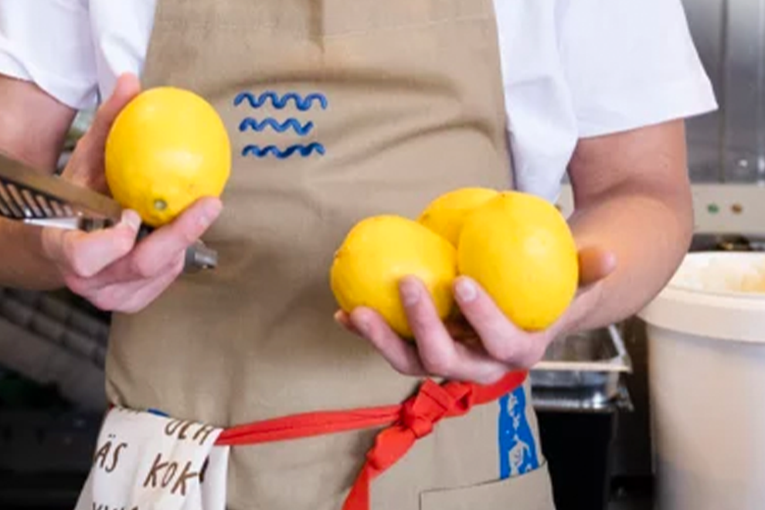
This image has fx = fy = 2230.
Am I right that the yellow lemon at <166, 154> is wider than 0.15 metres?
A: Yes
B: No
B: No
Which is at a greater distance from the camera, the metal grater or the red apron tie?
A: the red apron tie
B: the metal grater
A: the red apron tie
